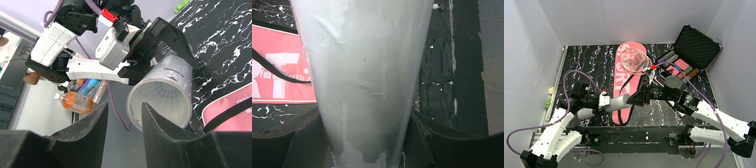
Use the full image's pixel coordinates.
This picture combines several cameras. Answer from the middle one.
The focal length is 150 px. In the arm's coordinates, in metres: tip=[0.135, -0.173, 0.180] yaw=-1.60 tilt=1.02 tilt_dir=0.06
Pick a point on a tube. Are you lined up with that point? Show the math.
Tube: at (365, 70)
Spot straight below the gripper: (365, 103)
Gap right in the image ≈ 0.014 m
Gap up in the image ≈ 0.012 m
Image right, in the arm's axes = (cos(yaw), sin(yaw)) = (cos(-1.60), sin(-1.60)) = (-0.029, -1.000)
Image up, in the arm's axes = (-sin(yaw), cos(yaw)) = (1.000, -0.029)
Move = gap right * image right + gap up * image up = 0.014 * (-0.029, -1.000) + 0.012 * (1.000, -0.029) = (0.012, -0.014) m
Target = tip + move = (0.135, -0.173) + (0.012, -0.014) = (0.147, -0.187) m
Length of the move = sqrt(0.012^2 + (-0.014)^2) = 0.018 m
Lined up (within 0.02 m)? 0.018 < 0.02, so yes
